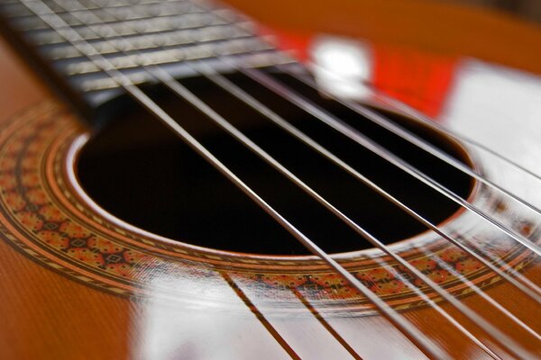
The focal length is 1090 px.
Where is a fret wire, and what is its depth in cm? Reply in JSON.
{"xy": [172, 55], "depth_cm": 29.1}
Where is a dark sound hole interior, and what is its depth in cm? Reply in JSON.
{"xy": [224, 211], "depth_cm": 23.1}
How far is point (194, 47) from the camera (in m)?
0.298
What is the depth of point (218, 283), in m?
0.209
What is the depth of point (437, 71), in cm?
29.6
